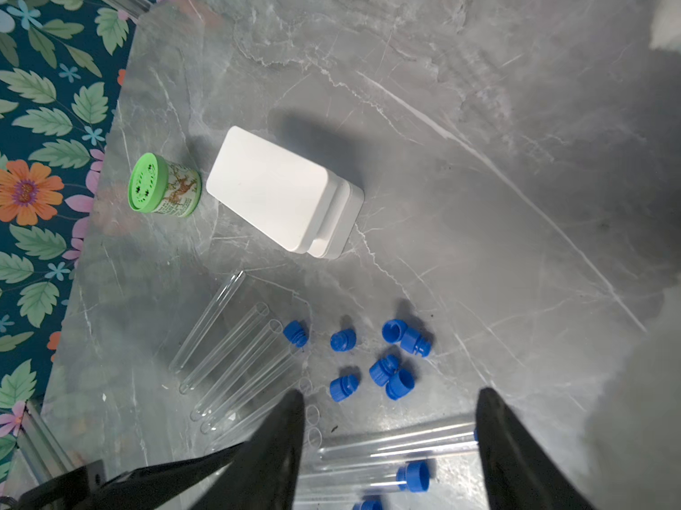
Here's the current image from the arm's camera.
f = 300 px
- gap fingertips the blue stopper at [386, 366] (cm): 13.5
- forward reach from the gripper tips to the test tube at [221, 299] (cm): 21.1
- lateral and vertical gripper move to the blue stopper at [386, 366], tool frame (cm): 0.3 to the right and 9.4 down
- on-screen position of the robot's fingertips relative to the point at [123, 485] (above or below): above
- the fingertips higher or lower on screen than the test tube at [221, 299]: lower
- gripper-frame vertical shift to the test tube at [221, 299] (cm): 12.7 down
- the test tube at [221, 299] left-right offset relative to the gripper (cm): 18.3 to the left
